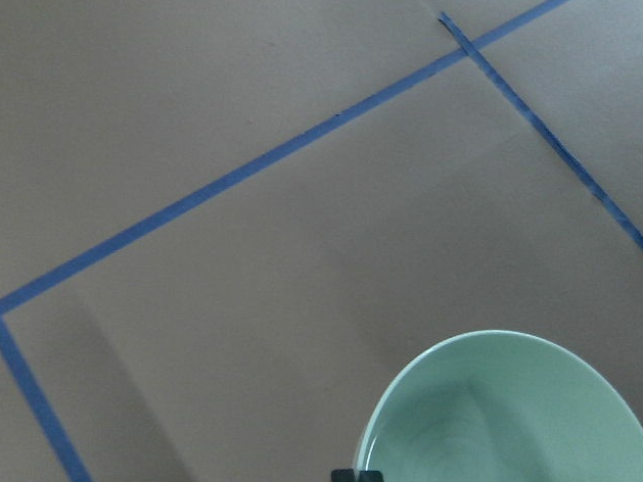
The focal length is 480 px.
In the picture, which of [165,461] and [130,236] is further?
[130,236]

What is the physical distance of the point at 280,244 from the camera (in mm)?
309

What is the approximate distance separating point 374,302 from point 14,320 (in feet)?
0.692

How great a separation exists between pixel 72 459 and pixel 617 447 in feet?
0.875

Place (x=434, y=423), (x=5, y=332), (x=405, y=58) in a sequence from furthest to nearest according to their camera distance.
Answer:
1. (x=405, y=58)
2. (x=5, y=332)
3. (x=434, y=423)

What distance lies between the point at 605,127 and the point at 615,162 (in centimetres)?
3.2

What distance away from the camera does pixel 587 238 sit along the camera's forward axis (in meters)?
0.358

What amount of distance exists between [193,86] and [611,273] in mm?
334

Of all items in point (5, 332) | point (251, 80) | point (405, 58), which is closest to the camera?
point (5, 332)

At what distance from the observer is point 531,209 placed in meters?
0.357

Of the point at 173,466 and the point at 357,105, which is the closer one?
the point at 173,466

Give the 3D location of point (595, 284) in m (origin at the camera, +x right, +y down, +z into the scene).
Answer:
(0.200, 0.032, 0.346)

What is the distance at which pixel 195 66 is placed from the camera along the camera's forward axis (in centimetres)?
34.3

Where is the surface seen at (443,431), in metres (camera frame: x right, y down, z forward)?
(0.062, 0.097, 0.242)

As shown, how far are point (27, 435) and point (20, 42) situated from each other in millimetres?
257

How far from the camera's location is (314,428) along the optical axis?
0.274m

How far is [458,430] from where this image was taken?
0.785ft

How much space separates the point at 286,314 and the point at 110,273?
108 millimetres

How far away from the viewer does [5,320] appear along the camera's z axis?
0.880 feet

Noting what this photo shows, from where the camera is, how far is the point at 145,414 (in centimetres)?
26.2

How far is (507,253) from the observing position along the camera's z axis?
33.9cm

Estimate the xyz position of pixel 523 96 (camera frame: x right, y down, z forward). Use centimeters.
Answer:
(16.6, -11.8, 38.8)

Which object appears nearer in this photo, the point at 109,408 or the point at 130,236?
the point at 109,408
